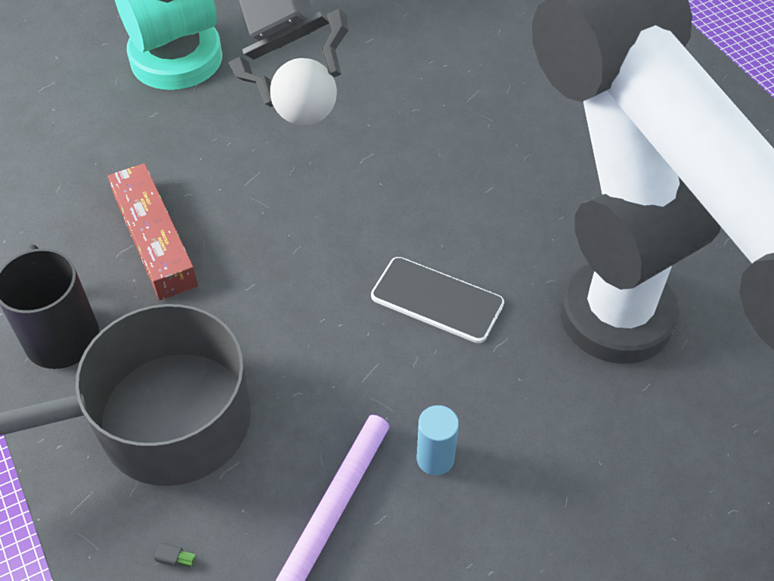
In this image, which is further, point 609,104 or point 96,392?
point 96,392

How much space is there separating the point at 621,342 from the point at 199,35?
0.745m

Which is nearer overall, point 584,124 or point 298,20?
point 298,20

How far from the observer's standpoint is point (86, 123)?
4.466 ft

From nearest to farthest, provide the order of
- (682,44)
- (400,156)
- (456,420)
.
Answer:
(682,44)
(456,420)
(400,156)

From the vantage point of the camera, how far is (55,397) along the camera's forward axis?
1.102 metres

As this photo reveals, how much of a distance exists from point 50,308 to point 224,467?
0.816 feet

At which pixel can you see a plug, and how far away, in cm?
[174,556], 97.9 cm

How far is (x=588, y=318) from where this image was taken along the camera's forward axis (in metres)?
1.124

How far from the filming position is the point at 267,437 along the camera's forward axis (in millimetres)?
1072

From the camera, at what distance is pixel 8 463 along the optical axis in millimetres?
2058

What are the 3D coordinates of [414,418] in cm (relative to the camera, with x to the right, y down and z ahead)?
(3.0, 14.1, 108.7)

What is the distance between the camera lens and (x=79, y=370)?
1.012 meters

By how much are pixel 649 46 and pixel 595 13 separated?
0.058 m

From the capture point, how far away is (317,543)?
0.977 metres

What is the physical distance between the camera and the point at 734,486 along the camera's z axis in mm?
1039

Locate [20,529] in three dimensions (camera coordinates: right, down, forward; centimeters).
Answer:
(-73.2, 47.8, 197.1)

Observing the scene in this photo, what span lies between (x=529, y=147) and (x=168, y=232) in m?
0.494

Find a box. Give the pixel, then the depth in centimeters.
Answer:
(153, 231), 119.4 centimeters
